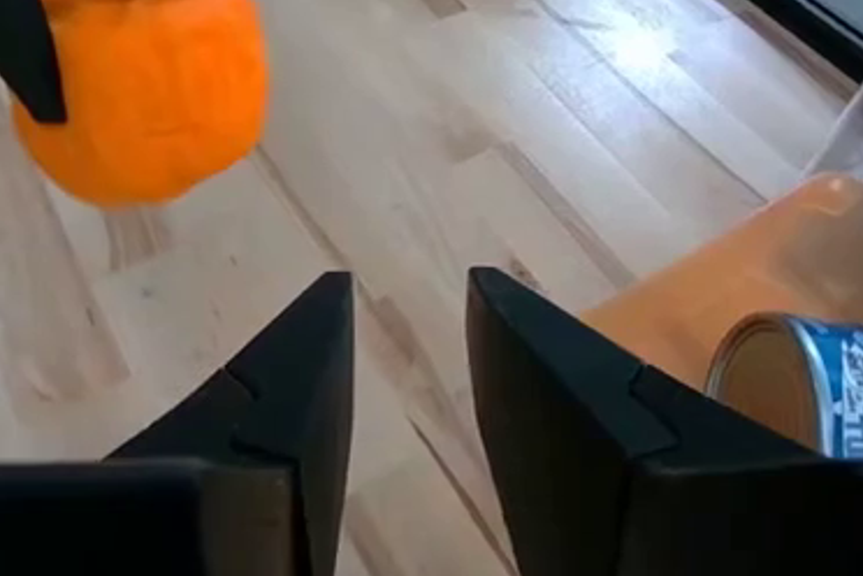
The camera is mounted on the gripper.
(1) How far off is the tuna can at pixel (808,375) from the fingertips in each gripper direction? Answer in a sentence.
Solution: Move 13.3 cm to the right, 8.5 cm down and 10.5 cm forward.
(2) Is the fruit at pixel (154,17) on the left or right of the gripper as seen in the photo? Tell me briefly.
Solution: Confirmed: left.
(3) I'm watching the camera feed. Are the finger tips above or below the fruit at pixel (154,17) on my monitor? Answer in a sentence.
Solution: The finger tips appear below the fruit at pixel (154,17) in the shot.
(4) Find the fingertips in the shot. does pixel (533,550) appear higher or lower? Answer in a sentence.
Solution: In the shot, pixel (533,550) appears lower than the fingertips.
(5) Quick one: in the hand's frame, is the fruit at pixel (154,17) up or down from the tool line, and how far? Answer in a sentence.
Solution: Go 2.8 cm up.
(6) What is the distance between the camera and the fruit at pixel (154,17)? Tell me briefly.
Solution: Approximately 18.3 cm.
